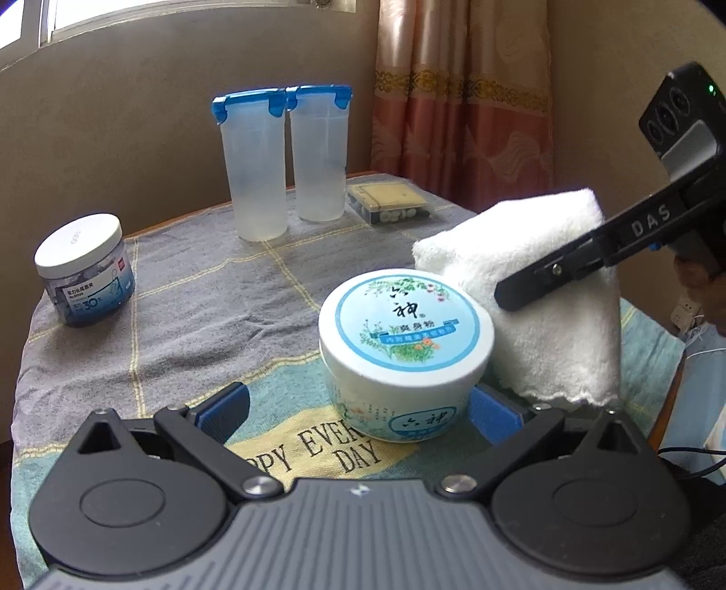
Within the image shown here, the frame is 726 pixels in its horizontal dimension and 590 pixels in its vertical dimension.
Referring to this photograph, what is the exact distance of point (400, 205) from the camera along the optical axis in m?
0.404

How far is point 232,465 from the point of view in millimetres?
67

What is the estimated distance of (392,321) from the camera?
0.591 feet

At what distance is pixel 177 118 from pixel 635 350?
77.4 centimetres

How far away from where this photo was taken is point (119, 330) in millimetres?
247

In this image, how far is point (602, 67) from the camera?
2.071ft

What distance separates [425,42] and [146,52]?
56.0 centimetres

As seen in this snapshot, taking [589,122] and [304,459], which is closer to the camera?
[304,459]

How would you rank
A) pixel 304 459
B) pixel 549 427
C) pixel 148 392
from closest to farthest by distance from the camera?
pixel 549 427, pixel 304 459, pixel 148 392

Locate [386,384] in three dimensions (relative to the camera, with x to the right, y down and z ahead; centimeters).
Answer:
(1.2, 3.5, 14.9)

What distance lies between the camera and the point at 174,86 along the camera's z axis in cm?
46.8

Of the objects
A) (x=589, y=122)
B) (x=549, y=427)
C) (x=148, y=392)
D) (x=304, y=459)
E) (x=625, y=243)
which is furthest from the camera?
(x=589, y=122)

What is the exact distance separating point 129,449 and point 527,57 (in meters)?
1.092

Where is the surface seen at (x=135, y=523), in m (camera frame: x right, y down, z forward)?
(-0.037, 0.036, 0.038)

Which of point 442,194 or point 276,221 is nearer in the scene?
point 276,221

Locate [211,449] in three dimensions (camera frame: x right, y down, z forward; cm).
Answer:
(-3.7, 3.6, 7.4)

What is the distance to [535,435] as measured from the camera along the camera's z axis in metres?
0.079

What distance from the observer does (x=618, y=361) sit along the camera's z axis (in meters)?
0.147

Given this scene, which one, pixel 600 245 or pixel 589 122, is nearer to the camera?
pixel 600 245

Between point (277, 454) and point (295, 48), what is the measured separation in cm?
74.5

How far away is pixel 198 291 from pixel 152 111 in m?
0.457

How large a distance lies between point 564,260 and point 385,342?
10.3 centimetres

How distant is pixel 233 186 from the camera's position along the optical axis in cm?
33.0
